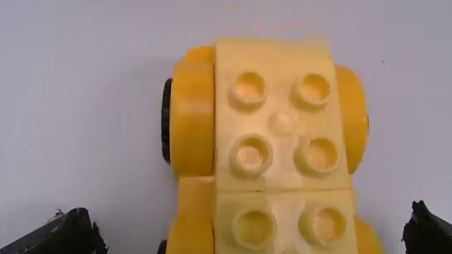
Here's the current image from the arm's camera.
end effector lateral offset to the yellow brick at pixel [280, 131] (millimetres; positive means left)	-8
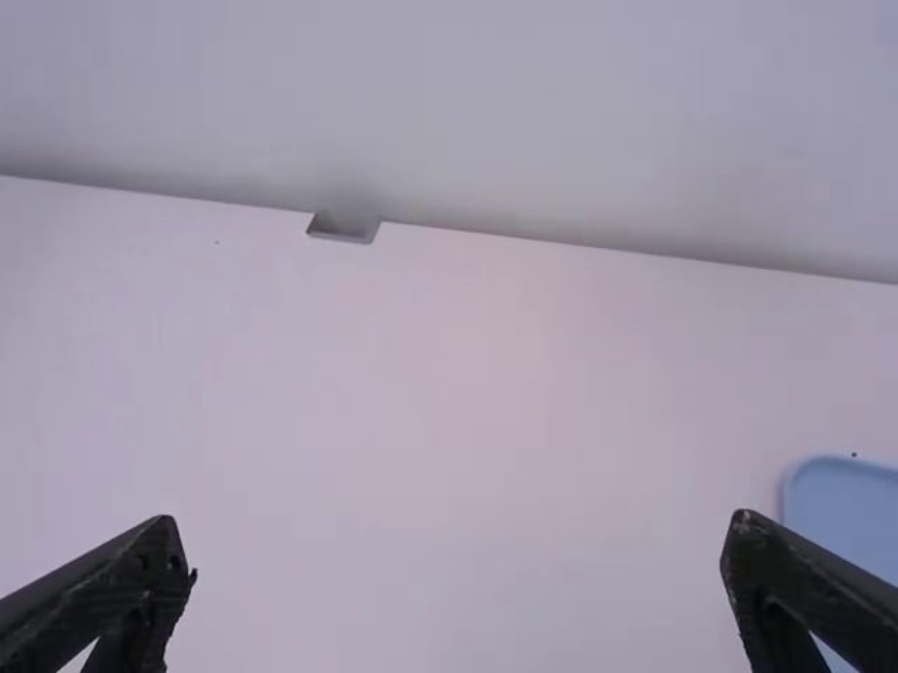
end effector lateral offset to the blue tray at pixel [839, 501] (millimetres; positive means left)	-242
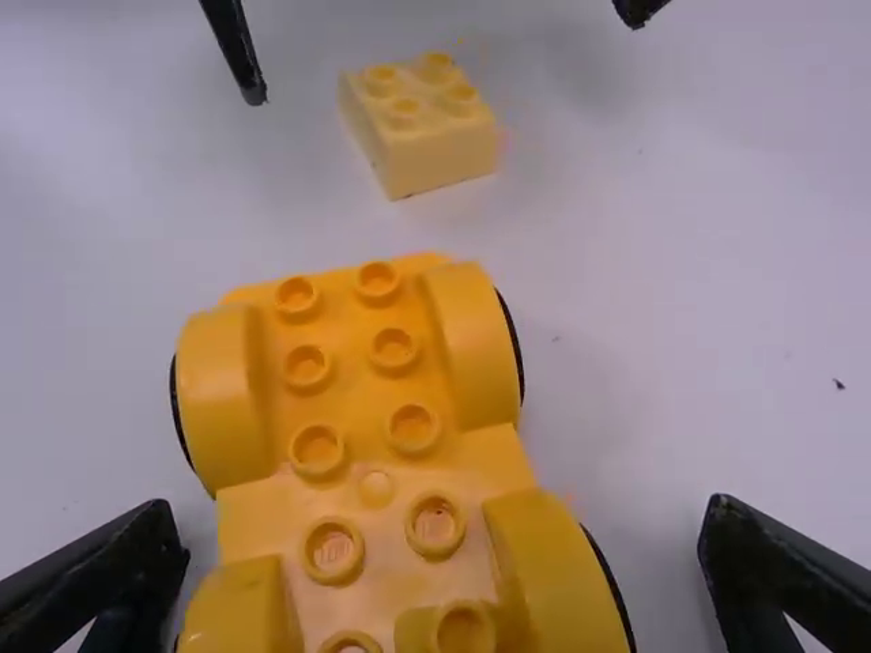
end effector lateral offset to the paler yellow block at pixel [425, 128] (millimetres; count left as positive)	4
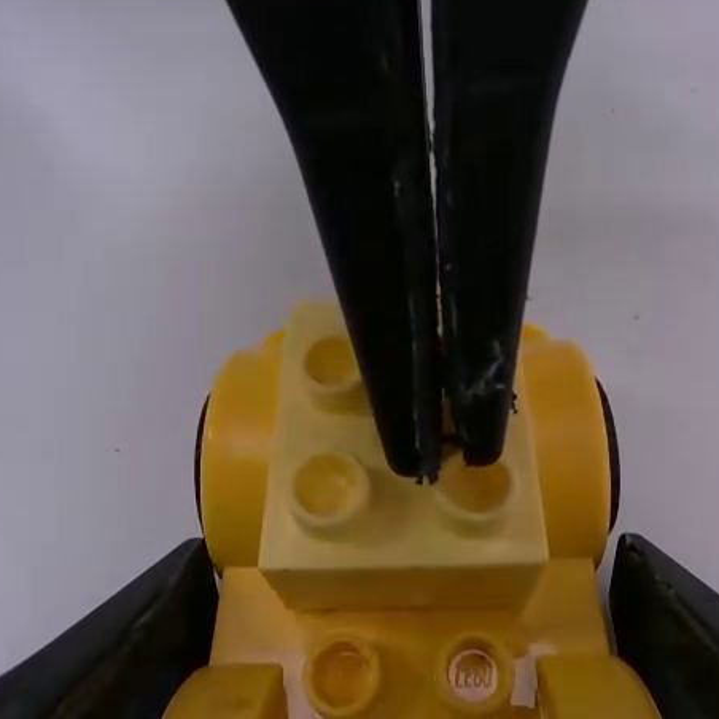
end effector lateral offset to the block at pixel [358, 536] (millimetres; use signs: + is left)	7
